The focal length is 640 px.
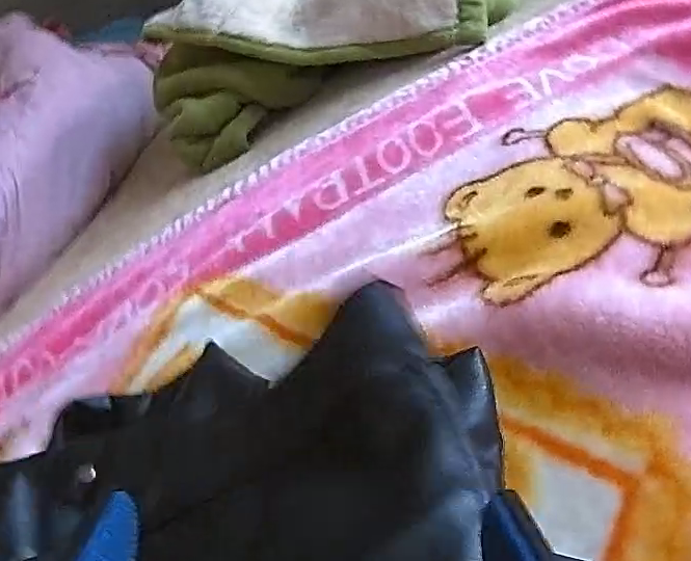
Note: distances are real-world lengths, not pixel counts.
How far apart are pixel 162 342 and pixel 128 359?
36mm

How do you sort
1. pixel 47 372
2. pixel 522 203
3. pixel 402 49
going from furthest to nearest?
1. pixel 402 49
2. pixel 47 372
3. pixel 522 203

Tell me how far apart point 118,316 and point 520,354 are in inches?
16.10

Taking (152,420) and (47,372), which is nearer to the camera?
(152,420)

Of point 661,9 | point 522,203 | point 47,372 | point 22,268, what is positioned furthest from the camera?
point 22,268

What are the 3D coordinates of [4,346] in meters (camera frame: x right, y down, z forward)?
(-0.425, 0.076, 0.714)

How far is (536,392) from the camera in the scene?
268mm

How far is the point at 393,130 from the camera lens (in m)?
0.553

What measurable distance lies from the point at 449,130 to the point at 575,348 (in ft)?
0.927

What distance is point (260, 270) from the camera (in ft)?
1.609

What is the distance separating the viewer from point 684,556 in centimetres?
17.5

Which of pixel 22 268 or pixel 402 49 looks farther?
pixel 22 268

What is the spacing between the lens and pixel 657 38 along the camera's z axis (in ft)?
1.462

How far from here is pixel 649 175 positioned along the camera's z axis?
33.4 centimetres

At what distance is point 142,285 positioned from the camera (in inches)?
23.60

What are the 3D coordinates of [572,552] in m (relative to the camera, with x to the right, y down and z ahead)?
(0.082, 0.095, 0.203)

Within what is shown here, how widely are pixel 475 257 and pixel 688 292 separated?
0.133 metres

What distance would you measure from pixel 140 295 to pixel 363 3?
436mm

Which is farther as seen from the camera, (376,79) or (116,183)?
(116,183)

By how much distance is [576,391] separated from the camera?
256 millimetres

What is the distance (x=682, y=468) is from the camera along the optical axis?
0.200 meters

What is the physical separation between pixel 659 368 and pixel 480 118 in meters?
0.311

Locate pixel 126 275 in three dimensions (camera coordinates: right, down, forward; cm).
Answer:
(-23.0, -0.7, 64.5)
